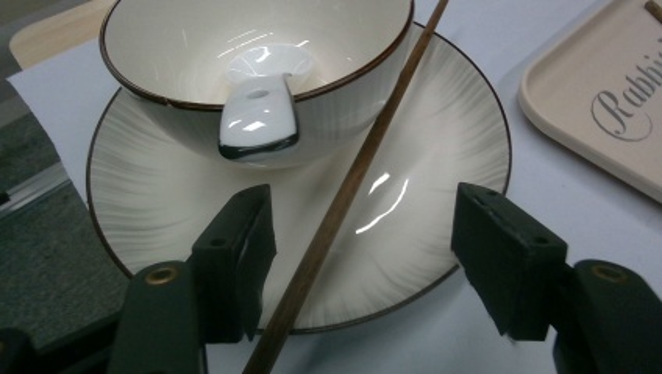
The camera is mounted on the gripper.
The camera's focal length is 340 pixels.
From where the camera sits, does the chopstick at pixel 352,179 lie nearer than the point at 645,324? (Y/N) N.
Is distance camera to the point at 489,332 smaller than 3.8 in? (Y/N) N.
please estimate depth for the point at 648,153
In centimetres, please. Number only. 16.8
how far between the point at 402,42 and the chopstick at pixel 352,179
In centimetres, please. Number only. 5.0
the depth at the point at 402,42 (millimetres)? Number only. 112
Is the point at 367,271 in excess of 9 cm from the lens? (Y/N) Y.
